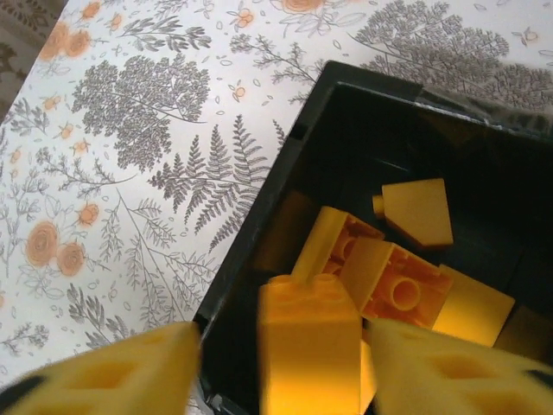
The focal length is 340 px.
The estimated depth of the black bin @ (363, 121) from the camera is 15.2 centimeters.
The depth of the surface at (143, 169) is 27.1 centimeters.
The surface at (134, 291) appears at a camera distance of 24.8 centimeters.
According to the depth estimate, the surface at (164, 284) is 24.0 centimeters from the camera.
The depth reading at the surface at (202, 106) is 26.5 centimeters.
